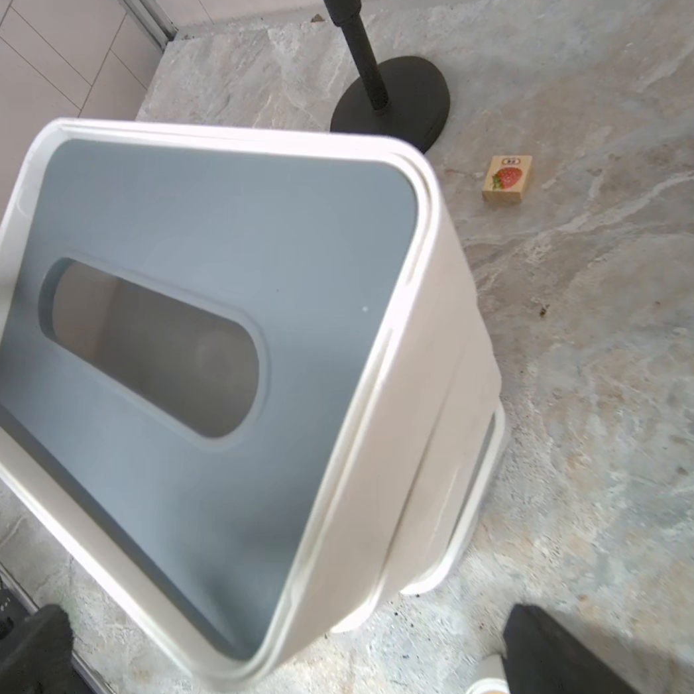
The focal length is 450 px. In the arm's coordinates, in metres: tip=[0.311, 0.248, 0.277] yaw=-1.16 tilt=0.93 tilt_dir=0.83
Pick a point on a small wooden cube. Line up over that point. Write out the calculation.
Small wooden cube: pixel (508, 168)
Where the gripper would land: (313, 618)
Gap right in the image: about 0.069 m
Gap up in the image: about 0.284 m
Image right, in the arm's axes = (cos(yaw), sin(yaw)) = (cos(-1.16), sin(-1.16)) = (0.399, -0.917)
Image up, in the arm's axes = (-sin(yaw), cos(yaw)) = (0.917, 0.399)
Move = gap right * image right + gap up * image up = 0.069 * (0.399, -0.917) + 0.284 * (0.917, 0.399) = (0.288, 0.050) m
Target = tip + move = (0.311, 0.248) + (0.288, 0.050) = (0.599, 0.298) m
Distance to move = sqrt(0.288^2 + 0.050^2) = 0.292 m
Already lined up (within 0.02 m)? 0.292 >= 0.02, so no
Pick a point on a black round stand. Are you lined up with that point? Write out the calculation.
Black round stand: pixel (415, 112)
Where the gripper would land: (313, 618)
Gap right in the image: about 0.004 m
Gap up in the image: about 0.369 m
Image right, in the arm's axes = (cos(yaw), sin(yaw)) = (cos(-1.16), sin(-1.16)) = (0.399, -0.917)
Image up, in the arm's axes = (-sin(yaw), cos(yaw)) = (0.917, 0.399)
Move = gap right * image right + gap up * image up = 0.004 * (0.399, -0.917) + 0.369 * (0.917, 0.399) = (0.340, 0.144) m
Target = tip + move = (0.311, 0.248) + (0.340, 0.144) = (0.651, 0.392) m
Distance to move = sqrt(0.340^2 + 0.144^2) = 0.369 m
Lined up (within 0.02 m)? 0.369 >= 0.02, so no
